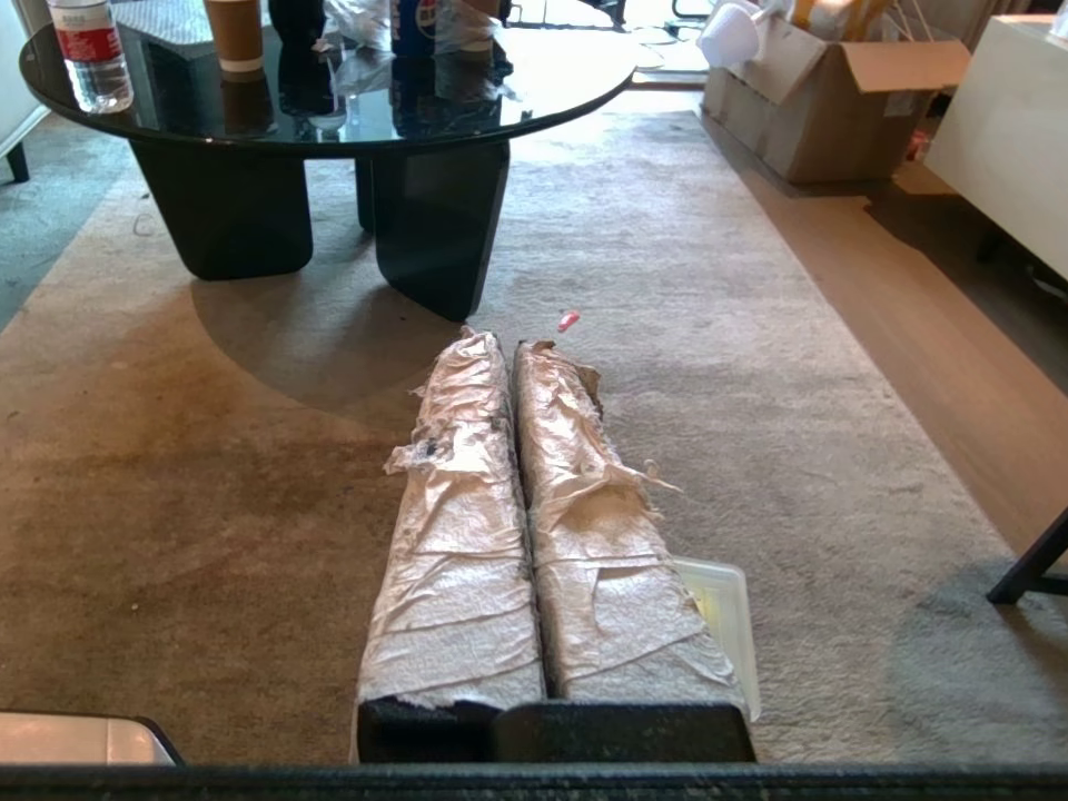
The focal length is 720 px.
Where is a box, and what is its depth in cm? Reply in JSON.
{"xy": [821, 104], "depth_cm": 166.2}
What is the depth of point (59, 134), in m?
1.894
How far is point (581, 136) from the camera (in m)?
1.986
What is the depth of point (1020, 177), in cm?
139.2
